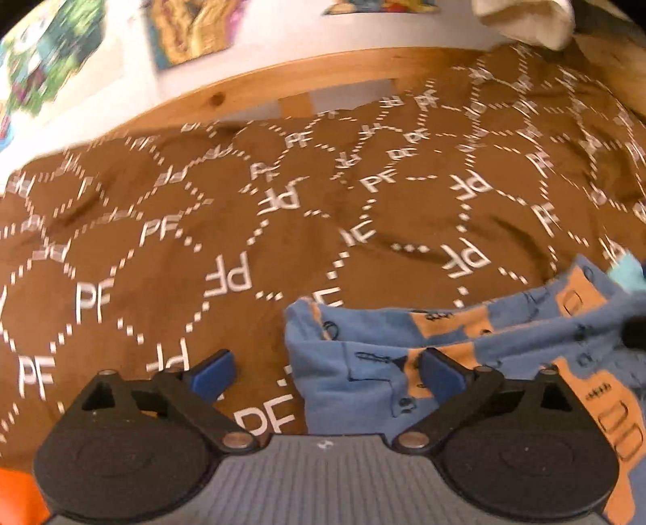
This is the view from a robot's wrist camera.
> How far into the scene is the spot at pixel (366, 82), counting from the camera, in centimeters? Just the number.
38.7
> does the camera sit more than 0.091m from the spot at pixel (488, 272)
Yep.
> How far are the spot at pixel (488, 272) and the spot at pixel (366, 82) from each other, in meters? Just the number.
0.372
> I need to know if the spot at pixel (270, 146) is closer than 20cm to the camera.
Nope.
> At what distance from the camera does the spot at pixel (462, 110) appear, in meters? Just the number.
0.331
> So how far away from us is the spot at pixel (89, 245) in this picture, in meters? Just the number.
0.181
